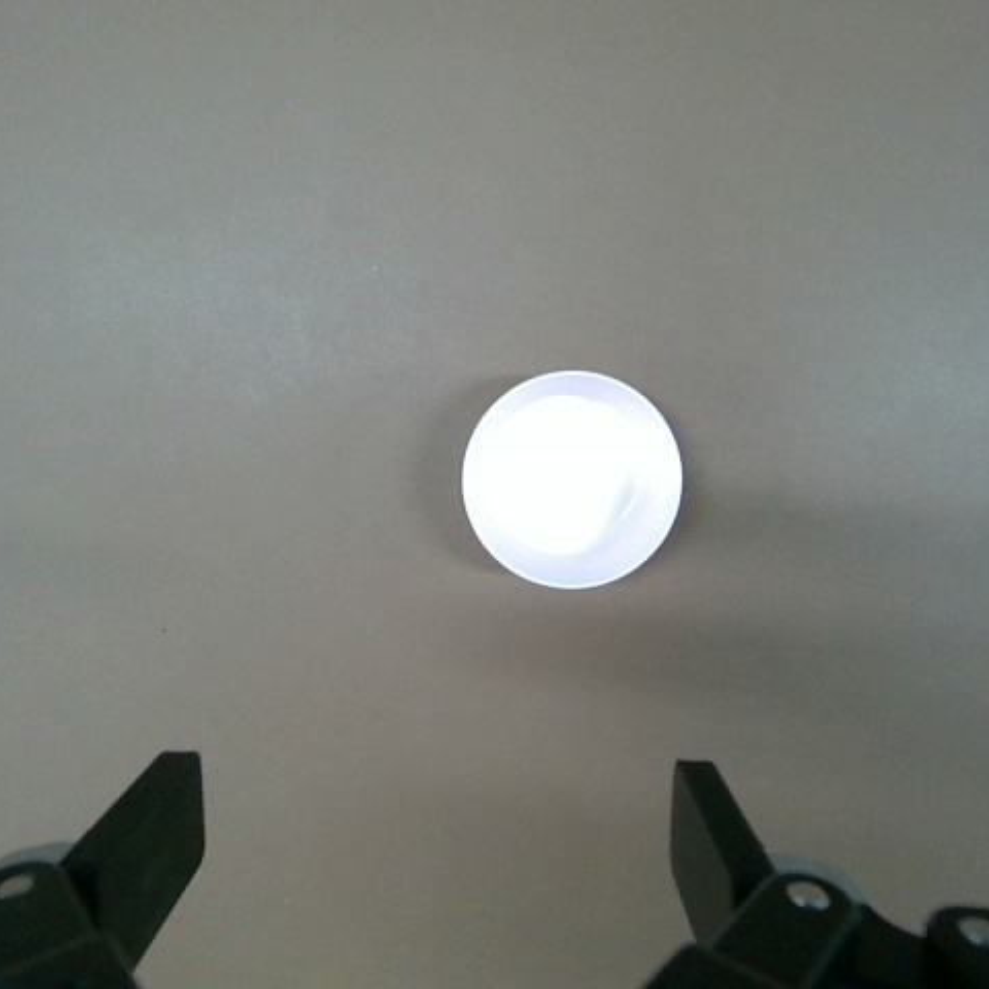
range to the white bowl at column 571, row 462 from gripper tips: 0.32 m
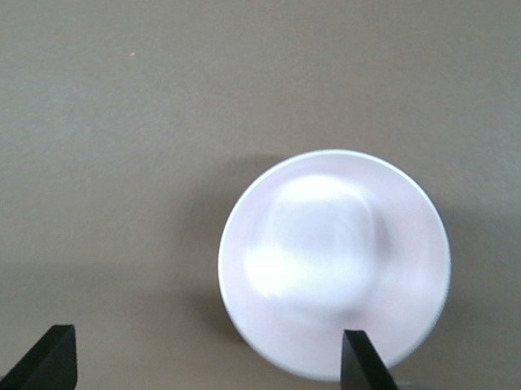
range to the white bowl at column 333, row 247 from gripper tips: 0.13 m
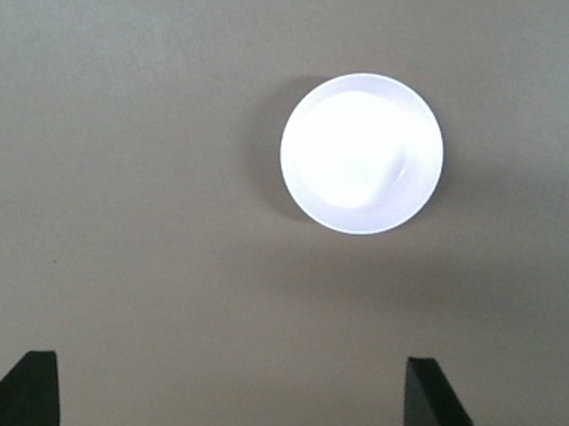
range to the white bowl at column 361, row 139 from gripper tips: 0.32 m
